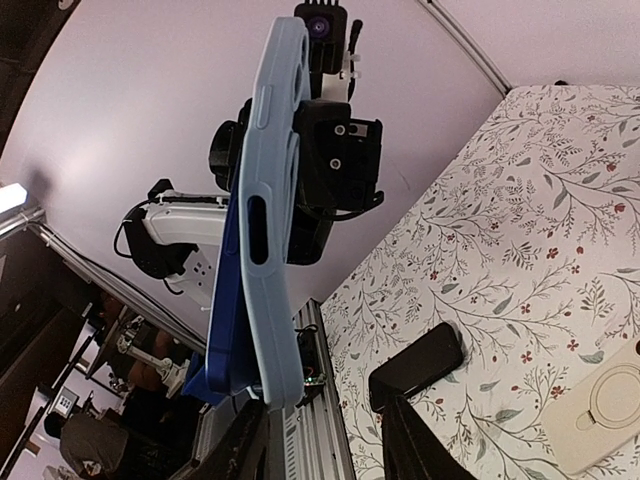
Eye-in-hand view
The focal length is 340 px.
[request] camera to pixel (425, 285) distance pls
A. 0.53m
B. 0.29m
[reply] A
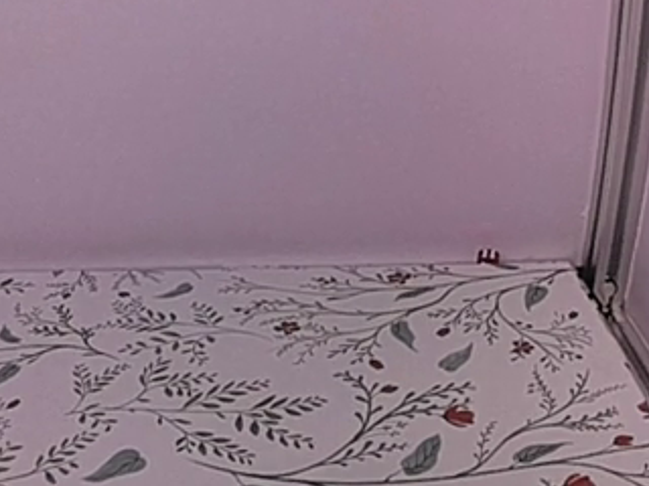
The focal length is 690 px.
[request] camera to pixel (331, 337) distance pls
A. 0.24m
B. 0.41m
[reply] B
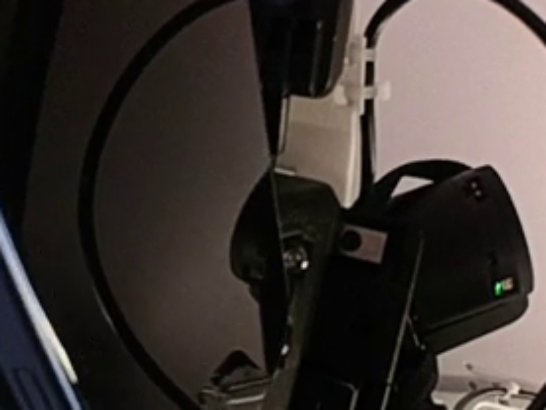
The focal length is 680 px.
[request] camera to pixel (479, 16) distance pls
A. 0.40m
B. 1.58m
C. 1.00m
D. 0.63m
[reply] D
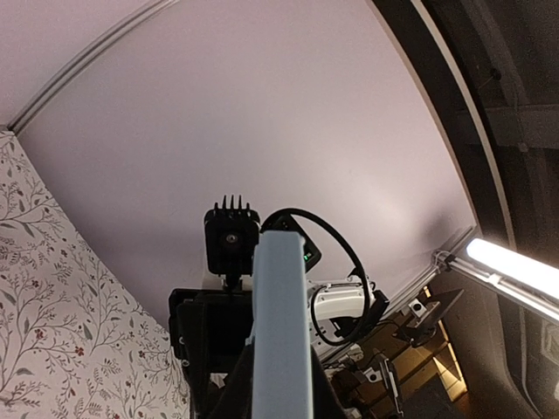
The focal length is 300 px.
[request] camera to pixel (504, 140) distance pls
A. 15.41m
B. 1.91m
C. 3.84m
D. 7.69m
[reply] B
